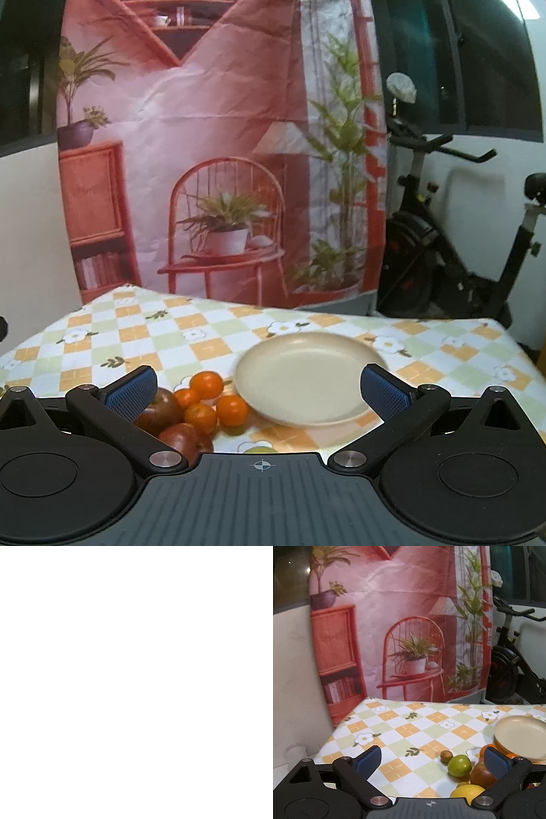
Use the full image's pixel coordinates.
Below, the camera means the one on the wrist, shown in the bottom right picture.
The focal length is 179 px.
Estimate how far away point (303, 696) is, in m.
0.910
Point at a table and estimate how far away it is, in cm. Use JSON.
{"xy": [411, 731], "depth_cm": 50.0}
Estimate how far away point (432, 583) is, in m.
0.860
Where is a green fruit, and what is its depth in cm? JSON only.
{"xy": [459, 765], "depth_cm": 33.1}
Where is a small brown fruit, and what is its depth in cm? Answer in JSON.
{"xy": [446, 756], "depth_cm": 38.0}
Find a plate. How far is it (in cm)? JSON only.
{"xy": [528, 737], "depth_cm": 44.4}
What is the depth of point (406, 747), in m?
0.436
